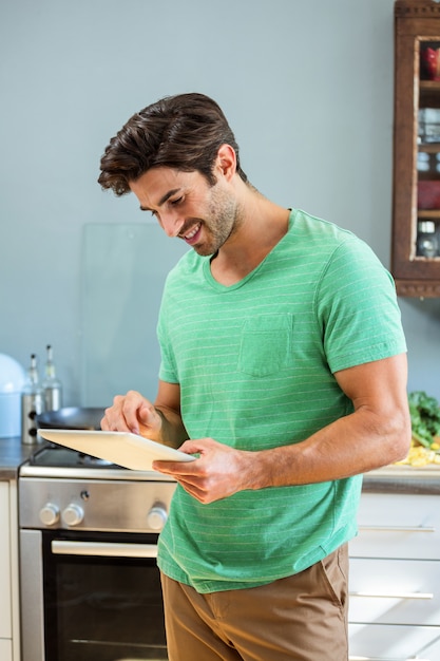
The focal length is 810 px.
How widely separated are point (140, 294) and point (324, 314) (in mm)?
1555

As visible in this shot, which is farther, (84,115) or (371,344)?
(84,115)

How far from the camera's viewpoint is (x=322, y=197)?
8.67ft

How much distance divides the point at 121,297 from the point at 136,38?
85 cm

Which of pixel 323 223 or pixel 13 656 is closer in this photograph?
pixel 323 223

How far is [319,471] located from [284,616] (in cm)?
26

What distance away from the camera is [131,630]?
7.18 feet

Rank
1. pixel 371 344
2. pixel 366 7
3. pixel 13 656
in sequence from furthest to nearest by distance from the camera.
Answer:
pixel 366 7 → pixel 13 656 → pixel 371 344

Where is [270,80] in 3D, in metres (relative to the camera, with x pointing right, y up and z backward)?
(0.16, 0.81, -2.63)

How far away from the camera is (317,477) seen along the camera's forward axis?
1166 mm

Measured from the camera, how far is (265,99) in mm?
2637

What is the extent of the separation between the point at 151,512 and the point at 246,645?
0.87 meters

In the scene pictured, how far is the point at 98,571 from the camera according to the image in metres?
2.16

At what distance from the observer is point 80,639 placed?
2.20m

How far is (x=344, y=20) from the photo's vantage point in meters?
2.59

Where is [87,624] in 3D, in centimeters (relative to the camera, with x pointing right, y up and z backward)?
(-36, -80, -219)

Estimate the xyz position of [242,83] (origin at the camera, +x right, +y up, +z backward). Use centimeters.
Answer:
(7, 80, -264)

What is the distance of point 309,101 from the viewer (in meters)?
2.62

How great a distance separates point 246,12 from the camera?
8.59 feet

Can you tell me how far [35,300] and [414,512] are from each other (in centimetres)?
144

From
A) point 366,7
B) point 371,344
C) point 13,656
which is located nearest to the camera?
point 371,344

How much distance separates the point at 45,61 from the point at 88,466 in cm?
139

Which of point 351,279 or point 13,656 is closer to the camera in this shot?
point 351,279
